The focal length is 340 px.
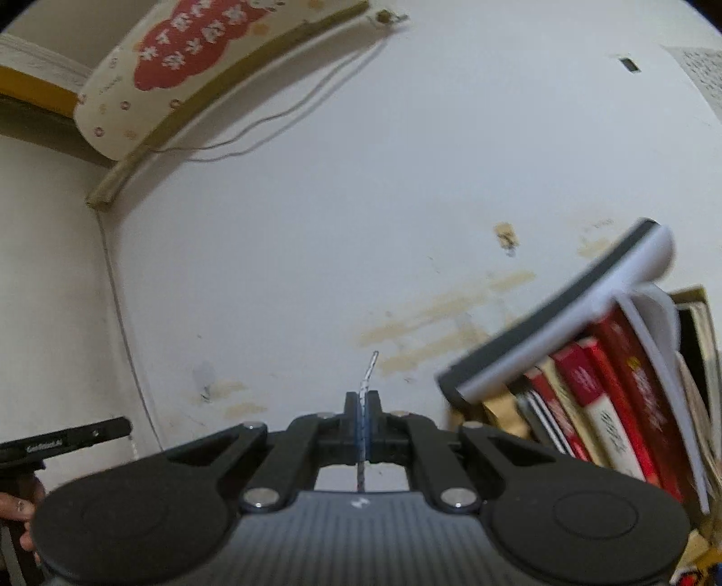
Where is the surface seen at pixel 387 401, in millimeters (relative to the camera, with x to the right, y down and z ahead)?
(47, 144, 569)

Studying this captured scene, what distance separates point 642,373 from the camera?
0.235m

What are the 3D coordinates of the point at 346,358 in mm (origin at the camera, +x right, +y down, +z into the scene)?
(-26, 73, 601)

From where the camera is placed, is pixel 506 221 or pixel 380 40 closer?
pixel 506 221

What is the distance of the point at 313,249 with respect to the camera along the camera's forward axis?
0.634 meters

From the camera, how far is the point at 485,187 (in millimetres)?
519

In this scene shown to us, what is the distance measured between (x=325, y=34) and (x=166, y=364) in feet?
3.270

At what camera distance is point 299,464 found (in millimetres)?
69

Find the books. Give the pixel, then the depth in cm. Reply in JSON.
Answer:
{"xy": [608, 392], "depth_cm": 25.9}

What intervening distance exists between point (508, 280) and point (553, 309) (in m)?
0.223

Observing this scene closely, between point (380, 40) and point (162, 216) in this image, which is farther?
point (162, 216)

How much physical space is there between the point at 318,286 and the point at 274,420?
28.8 cm

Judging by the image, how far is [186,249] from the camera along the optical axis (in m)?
0.780

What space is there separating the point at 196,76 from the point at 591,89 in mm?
946

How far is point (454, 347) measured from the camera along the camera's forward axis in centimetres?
53.2

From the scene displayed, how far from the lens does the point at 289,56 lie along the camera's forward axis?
0.698 m

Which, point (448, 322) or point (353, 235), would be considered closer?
point (448, 322)

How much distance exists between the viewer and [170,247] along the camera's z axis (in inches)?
31.83
